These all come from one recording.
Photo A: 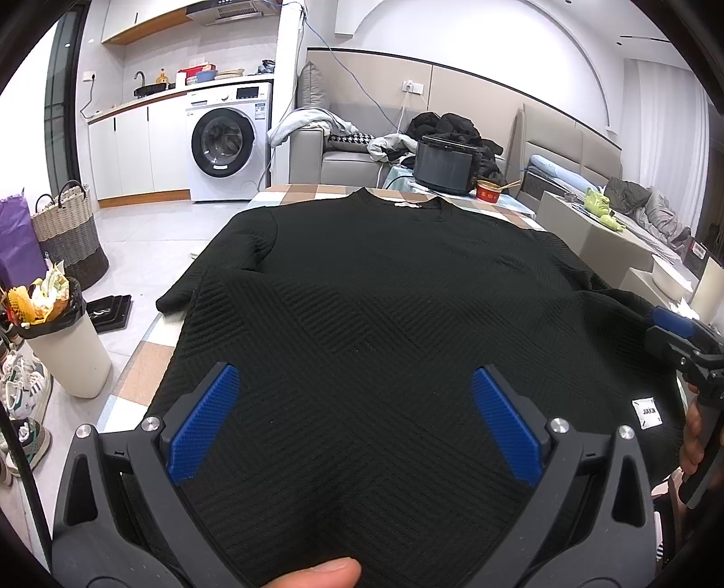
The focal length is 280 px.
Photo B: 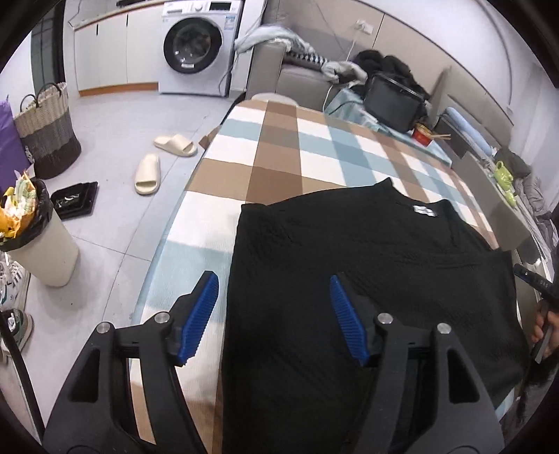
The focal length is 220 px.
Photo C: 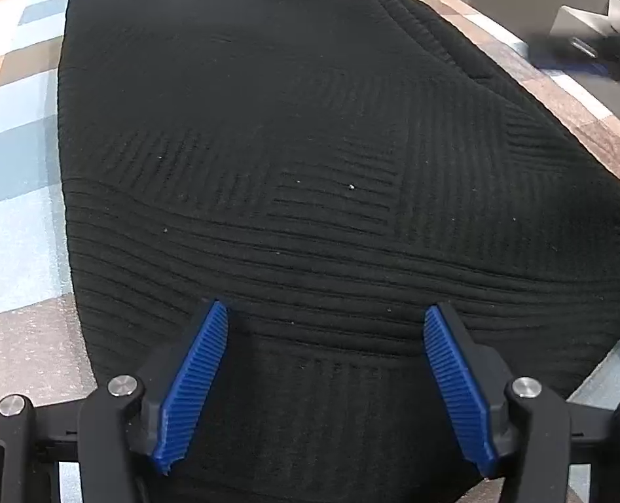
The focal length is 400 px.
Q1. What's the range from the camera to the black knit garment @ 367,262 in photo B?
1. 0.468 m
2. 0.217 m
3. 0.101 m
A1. 2

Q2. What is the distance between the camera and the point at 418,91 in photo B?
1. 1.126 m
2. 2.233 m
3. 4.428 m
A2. 1

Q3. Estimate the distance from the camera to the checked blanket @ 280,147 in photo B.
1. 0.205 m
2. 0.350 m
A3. 2

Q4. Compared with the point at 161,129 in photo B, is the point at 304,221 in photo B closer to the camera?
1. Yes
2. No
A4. 1

